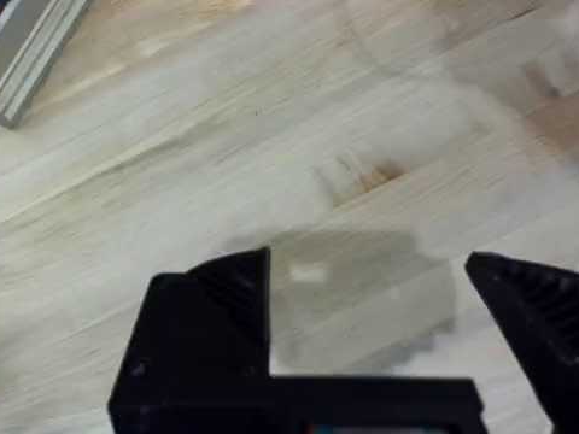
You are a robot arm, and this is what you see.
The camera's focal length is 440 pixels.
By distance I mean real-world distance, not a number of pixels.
**Question:** Could you work out the distance between pixel (148,115) and pixel (375,301)? Reply in plain English.
**Answer:** 30.1 cm or so.

**Question:** Camera-to-pixel (472,121) range? Reply in plain English.
**Answer:** Maybe 43.3 cm.

**Question:** i need the depth for pixel (504,250)
Reply in plain English.
**Answer:** 41.9 cm from the camera.

**Question:** What is the distance between the camera and pixel (373,28)? Reply in plain English.
**Answer:** I'd say 45.1 cm.

**Question:** depth of pixel (325,347)
Reply in plain English.
**Answer:** Estimated at 42.0 cm.

**Question:** What is the distance between the camera and pixel (5,99)? Reply in plain English.
**Answer:** I'd estimate 46.0 cm.

**Question:** how far pixel (325,347) from pixel (472,121)
Reply in plain English.
**Answer:** About 26.1 cm, straight-line.

**Question:** i need the depth for pixel (375,301)
Reply in plain English.
**Answer:** 42.2 cm from the camera.

